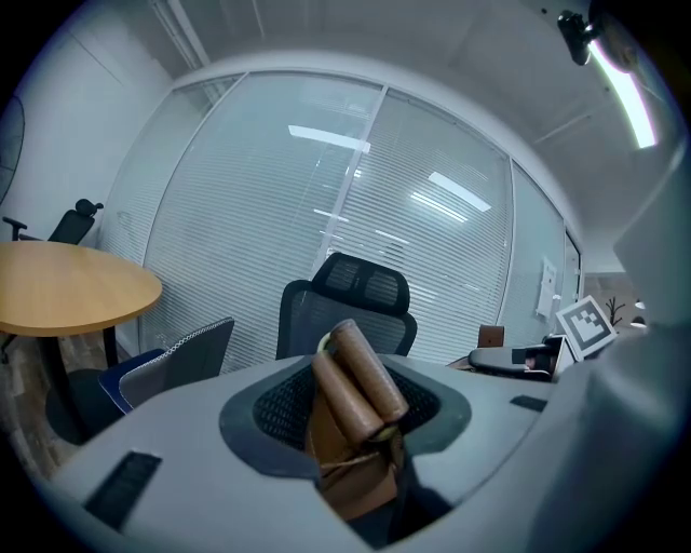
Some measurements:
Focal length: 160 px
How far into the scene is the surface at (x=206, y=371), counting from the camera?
44.0 cm
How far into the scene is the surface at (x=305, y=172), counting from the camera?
68.9 cm
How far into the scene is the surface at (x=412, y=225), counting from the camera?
73.4 cm
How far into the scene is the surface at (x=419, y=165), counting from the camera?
73.8 cm
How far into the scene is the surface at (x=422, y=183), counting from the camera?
73.9 cm
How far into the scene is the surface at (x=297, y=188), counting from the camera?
68.7 cm
